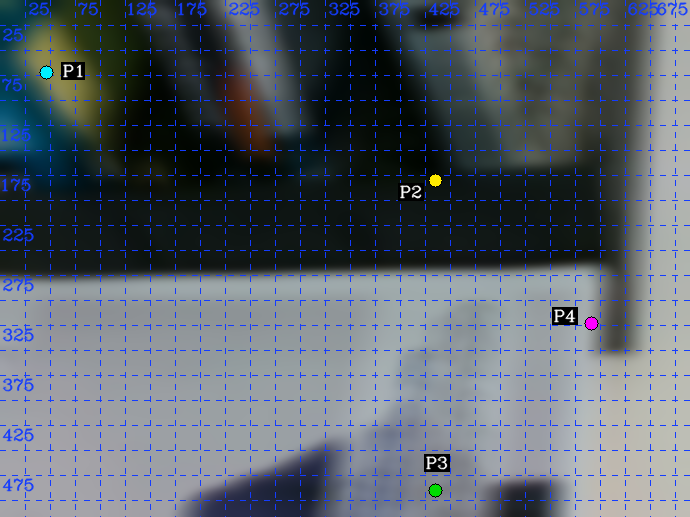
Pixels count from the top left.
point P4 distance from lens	376 mm
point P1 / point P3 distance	203 mm
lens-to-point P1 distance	431 mm
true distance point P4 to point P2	67 mm
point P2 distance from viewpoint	374 mm
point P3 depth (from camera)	351 mm
